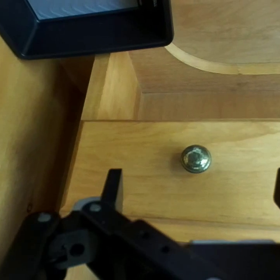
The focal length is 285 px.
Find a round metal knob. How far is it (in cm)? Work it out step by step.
Pixel: (196, 158)
Endpoints: (181, 159), (211, 159)
Apparent size = 211 - 181 = 30 px
Real size ≈ 2.2 cm
Distance = focal length · real size / apparent size = 285 · 2.2 / 30 = 20.9 cm
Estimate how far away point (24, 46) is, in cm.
30.8
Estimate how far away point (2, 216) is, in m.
0.30
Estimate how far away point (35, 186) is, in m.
0.35
